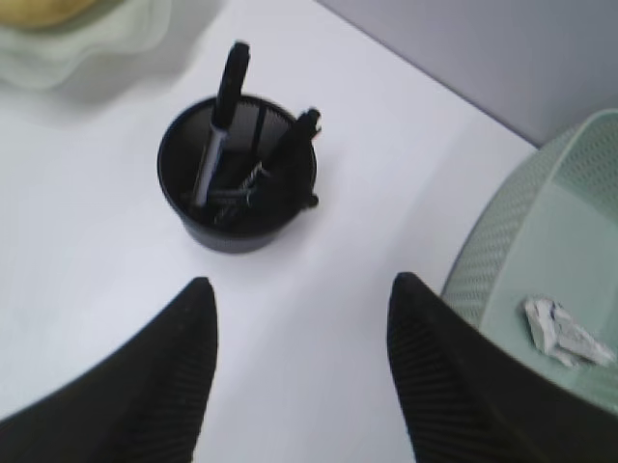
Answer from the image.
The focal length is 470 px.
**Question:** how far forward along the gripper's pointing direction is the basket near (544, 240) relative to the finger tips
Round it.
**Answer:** ~23 centimeters

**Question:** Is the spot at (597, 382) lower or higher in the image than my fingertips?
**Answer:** Lower

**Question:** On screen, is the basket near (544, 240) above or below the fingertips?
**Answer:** Above

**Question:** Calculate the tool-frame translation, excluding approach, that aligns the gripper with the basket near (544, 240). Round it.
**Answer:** 19 centimeters to the right / 10 centimeters down

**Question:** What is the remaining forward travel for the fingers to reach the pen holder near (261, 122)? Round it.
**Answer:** ~18 centimeters

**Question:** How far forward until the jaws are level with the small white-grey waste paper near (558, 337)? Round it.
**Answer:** ~18 centimeters

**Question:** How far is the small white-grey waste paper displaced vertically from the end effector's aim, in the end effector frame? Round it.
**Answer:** 16 centimeters down

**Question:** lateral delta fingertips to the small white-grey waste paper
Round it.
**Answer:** 19 centimeters to the right

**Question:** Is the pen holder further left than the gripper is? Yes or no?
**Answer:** Yes

